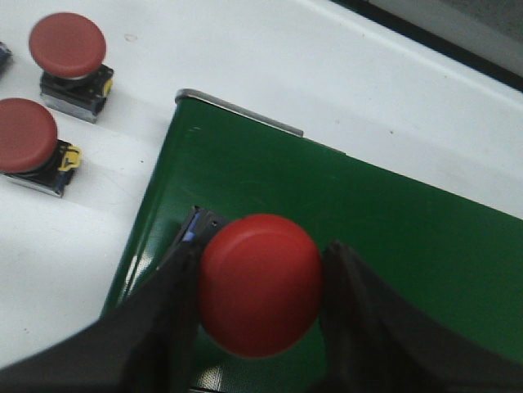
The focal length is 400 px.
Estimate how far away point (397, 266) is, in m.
0.255
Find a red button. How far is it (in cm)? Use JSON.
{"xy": [28, 126], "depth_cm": 20.0}
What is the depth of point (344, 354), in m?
0.096
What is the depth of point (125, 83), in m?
0.297
